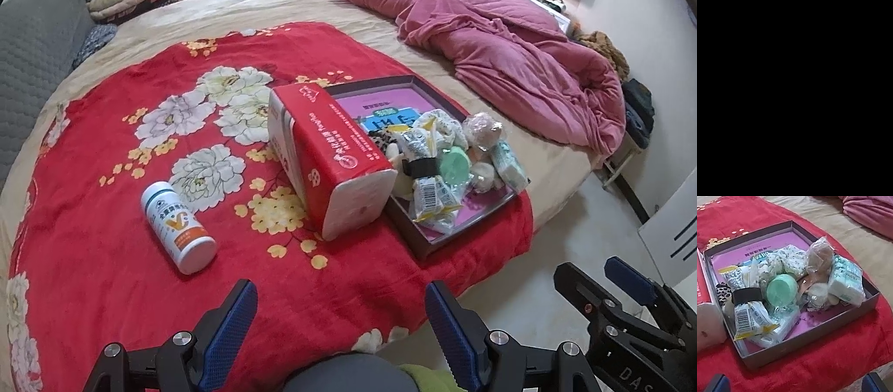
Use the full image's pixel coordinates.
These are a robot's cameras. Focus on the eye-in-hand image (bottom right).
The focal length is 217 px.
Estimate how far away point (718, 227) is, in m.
0.571
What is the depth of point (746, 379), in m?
0.273
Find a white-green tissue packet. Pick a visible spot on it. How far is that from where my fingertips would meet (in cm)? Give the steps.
Where the fingertips would meet: at (799, 377), depth ≈ 12.9 cm
White-green tissue packet: at (845, 282), depth ≈ 28.2 cm
Ahead = object depth − fingertip depth = 28.2 − 12.9 = 15.3 cm
Right of the fingertips ≈ 6.4 cm
Down from the fingertips ≈ -8.5 cm
Distance = √(ahead² + right² + down²) = √(15.3² + 6.4² + (-8.5)²) = 18.6 cm
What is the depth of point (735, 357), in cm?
29.4
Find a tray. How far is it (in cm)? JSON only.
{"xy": [810, 336], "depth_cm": 29.4}
